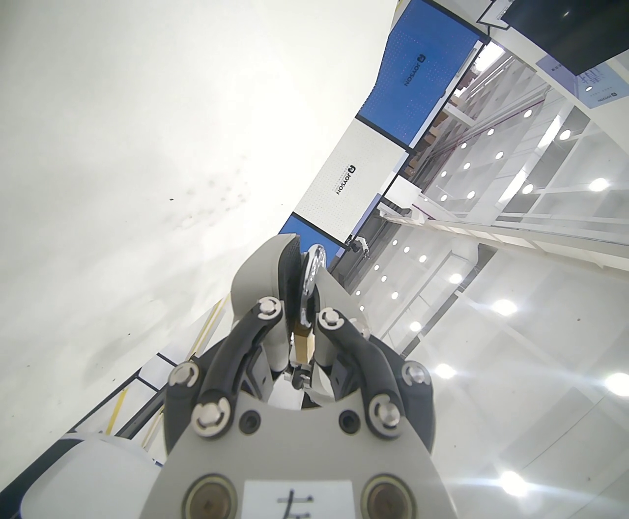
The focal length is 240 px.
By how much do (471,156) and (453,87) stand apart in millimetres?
7329

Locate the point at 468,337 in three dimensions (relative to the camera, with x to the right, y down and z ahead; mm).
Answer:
(4753, 2249, 6658)

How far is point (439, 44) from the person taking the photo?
2459 mm

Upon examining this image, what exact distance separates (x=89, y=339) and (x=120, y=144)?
151 millimetres

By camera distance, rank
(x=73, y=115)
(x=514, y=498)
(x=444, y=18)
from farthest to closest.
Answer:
(x=514, y=498) → (x=444, y=18) → (x=73, y=115)

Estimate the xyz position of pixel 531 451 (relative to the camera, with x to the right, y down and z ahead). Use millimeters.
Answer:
(4700, 3976, 4309)

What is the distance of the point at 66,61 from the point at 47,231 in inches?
2.50

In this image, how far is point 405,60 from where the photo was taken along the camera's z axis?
2569mm

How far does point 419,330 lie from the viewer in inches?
309.85

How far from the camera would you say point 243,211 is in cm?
27.5

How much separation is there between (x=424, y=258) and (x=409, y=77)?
7.116m

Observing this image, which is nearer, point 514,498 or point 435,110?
point 435,110

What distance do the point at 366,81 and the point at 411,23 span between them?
3311 millimetres

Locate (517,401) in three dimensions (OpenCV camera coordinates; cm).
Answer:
(484.1, 322.5, 497.5)

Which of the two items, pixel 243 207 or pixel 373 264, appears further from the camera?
pixel 373 264

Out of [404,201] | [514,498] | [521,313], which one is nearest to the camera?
[514,498]

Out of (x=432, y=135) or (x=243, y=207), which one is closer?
(x=243, y=207)

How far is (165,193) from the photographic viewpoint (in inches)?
5.34

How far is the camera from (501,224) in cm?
642.1

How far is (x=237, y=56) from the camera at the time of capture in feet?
0.382

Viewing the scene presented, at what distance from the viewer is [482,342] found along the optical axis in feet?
20.508

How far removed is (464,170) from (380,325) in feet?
21.324

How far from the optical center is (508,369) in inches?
212.71
